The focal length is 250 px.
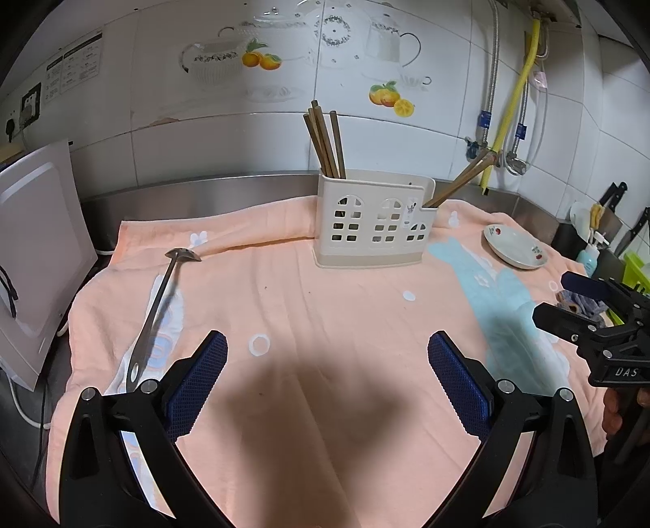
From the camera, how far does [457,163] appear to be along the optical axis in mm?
496

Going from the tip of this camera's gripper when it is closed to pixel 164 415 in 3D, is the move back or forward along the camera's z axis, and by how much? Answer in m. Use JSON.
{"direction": "back", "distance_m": 0.075}

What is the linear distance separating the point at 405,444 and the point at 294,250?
1.074 ft

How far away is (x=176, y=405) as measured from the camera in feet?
0.198

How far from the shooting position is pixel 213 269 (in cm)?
34.6

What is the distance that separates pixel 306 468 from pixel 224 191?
40.2 centimetres

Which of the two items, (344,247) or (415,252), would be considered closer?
(344,247)

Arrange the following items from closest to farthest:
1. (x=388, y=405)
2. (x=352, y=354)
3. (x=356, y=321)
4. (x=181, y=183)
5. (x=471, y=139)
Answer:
(x=388, y=405) → (x=352, y=354) → (x=356, y=321) → (x=181, y=183) → (x=471, y=139)

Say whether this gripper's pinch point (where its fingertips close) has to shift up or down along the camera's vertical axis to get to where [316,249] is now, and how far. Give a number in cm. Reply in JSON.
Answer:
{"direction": "up", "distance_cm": 5.5}

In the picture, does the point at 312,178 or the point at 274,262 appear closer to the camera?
the point at 274,262

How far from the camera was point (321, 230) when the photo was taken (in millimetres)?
357

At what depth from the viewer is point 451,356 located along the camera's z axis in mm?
86

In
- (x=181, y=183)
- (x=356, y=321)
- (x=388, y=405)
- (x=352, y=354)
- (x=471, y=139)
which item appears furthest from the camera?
(x=471, y=139)

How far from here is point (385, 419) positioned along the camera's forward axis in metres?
0.198

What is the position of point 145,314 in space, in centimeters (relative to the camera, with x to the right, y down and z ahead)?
(-23.1, 6.7, 25.2)

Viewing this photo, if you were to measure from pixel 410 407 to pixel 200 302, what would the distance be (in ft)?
0.918

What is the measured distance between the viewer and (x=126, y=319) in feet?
0.771

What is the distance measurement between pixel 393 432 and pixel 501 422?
0.179m

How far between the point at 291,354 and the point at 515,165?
65.2 cm

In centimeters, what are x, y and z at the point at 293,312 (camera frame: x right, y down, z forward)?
(-4.2, 6.2, 30.3)

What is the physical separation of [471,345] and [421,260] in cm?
19.0

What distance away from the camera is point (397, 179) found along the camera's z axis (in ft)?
1.257

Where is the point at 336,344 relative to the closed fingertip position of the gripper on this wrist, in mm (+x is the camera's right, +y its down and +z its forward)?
(11, 57, 140)

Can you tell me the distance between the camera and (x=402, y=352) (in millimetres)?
266

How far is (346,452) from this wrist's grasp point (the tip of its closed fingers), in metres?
0.136

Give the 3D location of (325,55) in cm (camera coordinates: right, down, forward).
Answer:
(-0.4, -34.5, 31.0)

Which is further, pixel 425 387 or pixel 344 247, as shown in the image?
pixel 344 247
